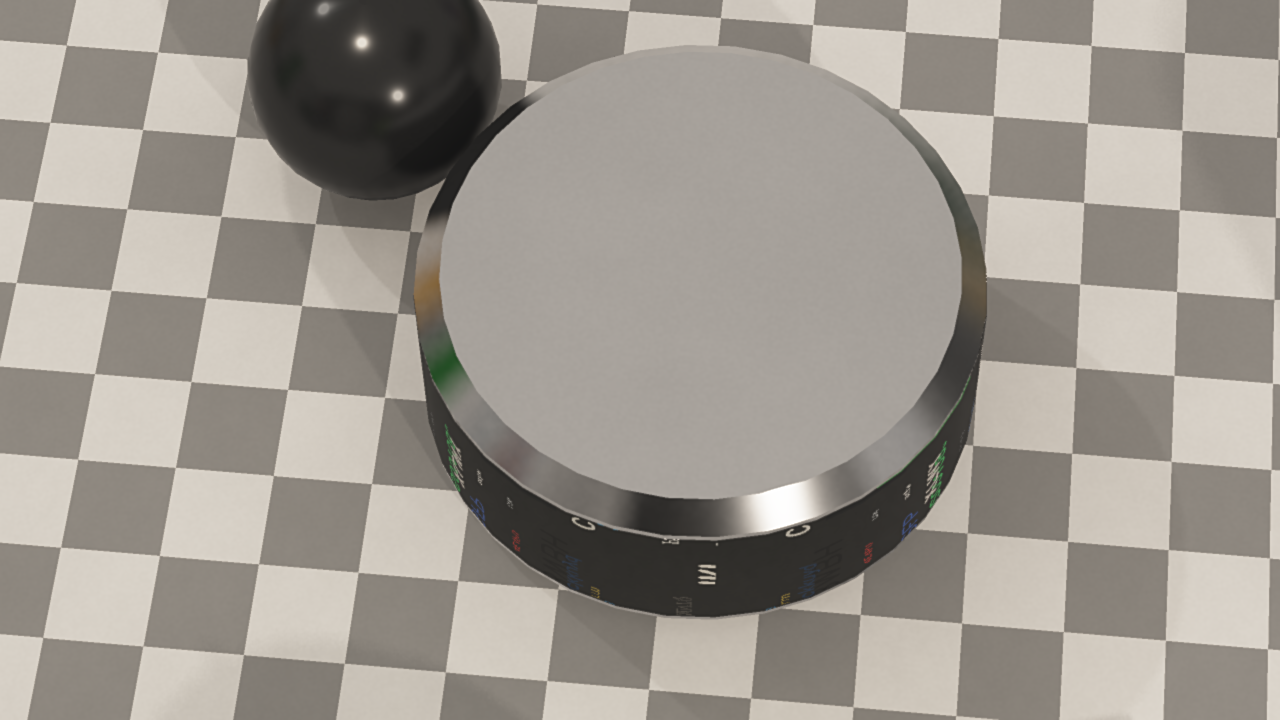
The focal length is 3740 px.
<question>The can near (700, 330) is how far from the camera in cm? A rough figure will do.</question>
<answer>55</answer>
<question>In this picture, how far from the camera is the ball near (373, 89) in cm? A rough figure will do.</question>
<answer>57</answer>
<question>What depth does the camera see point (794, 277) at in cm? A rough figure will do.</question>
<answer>55</answer>
